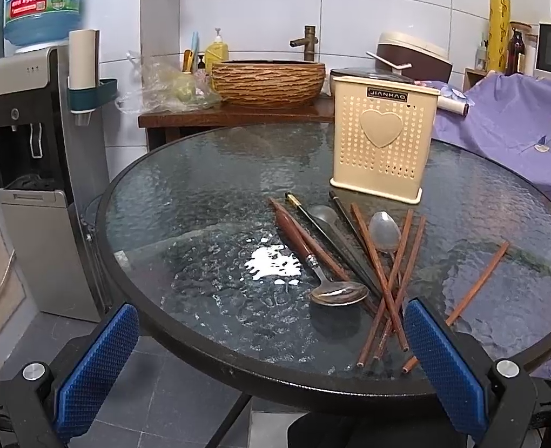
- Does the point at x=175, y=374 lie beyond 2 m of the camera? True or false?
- false
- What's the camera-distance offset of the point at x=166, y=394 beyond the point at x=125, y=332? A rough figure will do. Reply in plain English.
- Around 0.76 m deeper.
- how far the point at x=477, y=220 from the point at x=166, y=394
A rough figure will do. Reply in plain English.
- approx 0.91 m
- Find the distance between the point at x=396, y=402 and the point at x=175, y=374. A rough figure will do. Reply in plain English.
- 0.90 m
